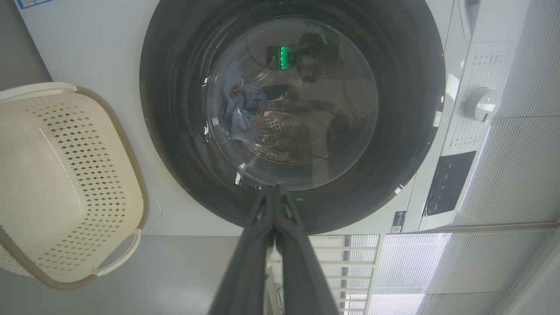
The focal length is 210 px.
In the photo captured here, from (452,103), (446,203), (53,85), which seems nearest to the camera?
(53,85)

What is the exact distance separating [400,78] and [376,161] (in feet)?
0.47

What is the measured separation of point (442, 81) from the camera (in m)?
0.30

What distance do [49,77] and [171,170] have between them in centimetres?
29.5

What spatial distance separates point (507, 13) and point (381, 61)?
206 mm

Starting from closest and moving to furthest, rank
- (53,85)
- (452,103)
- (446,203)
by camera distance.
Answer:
(53,85) < (452,103) < (446,203)

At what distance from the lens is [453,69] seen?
33.3 cm

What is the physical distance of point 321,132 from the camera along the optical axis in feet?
1.35

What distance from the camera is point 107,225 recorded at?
0.44m

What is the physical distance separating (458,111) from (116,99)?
62.9cm

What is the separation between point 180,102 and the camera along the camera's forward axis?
1.170ft

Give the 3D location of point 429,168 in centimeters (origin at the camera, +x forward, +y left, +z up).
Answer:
(42.1, -29.7, 0.0)

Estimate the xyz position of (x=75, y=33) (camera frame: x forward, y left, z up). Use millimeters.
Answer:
(339, 354, 232)

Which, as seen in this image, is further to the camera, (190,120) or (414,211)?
(414,211)

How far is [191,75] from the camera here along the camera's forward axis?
34.3 centimetres

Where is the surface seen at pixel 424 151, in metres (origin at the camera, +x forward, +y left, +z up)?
(0.350, -0.238, 0.029)

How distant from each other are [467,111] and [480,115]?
0.02 m

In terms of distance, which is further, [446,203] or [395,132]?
[446,203]

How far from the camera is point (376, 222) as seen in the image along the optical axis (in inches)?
19.48

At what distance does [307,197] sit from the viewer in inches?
17.35

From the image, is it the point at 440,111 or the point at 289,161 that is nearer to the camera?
the point at 440,111

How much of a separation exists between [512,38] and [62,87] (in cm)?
70.4

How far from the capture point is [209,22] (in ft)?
1.00
